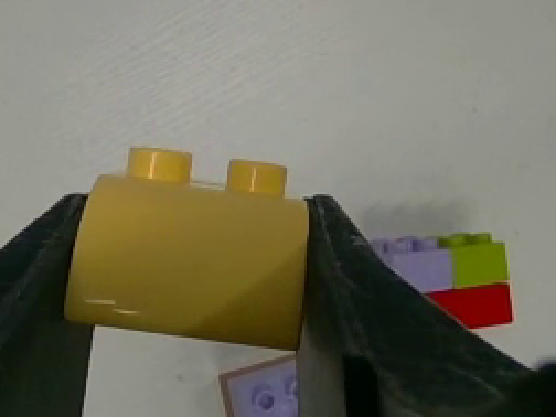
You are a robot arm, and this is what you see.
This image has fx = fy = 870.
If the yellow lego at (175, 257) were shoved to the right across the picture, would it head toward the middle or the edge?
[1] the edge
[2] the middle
[2] the middle
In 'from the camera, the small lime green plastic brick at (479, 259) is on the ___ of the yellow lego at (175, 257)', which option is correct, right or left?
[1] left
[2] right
[2] right
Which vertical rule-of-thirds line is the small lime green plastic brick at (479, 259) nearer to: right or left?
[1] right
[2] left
[1] right
